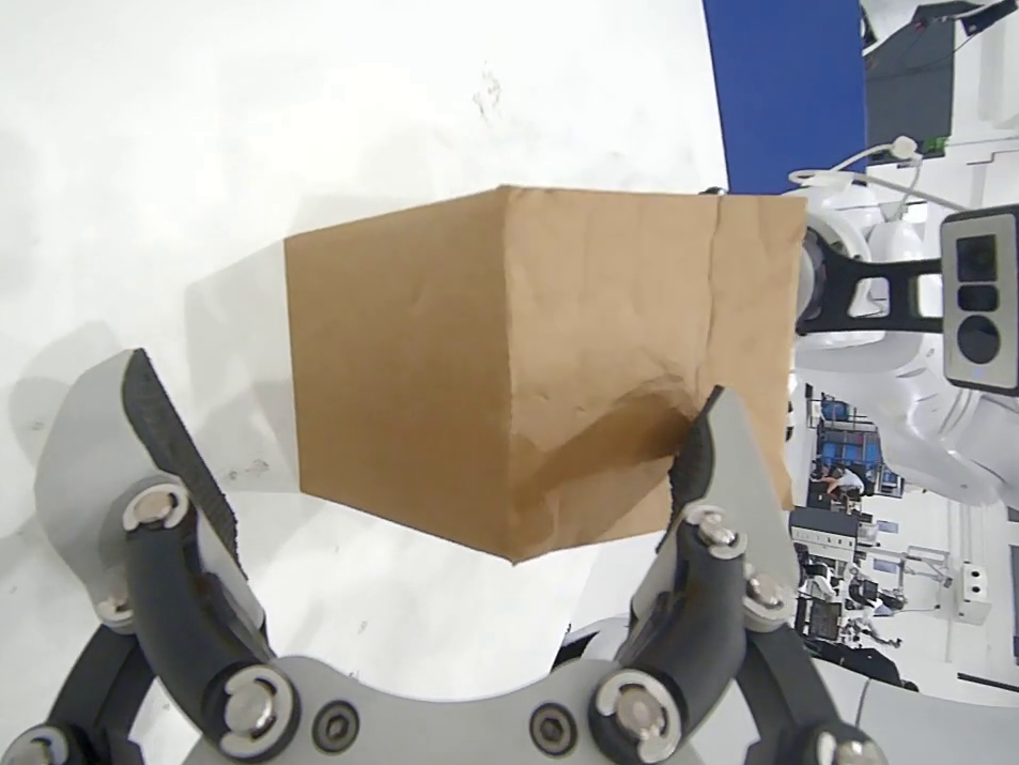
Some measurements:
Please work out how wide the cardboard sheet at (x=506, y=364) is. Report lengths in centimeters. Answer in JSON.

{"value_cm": 7.7}

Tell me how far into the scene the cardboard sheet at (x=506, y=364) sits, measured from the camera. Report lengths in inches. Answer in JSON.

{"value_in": 4.1}

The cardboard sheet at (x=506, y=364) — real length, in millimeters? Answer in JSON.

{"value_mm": 143}

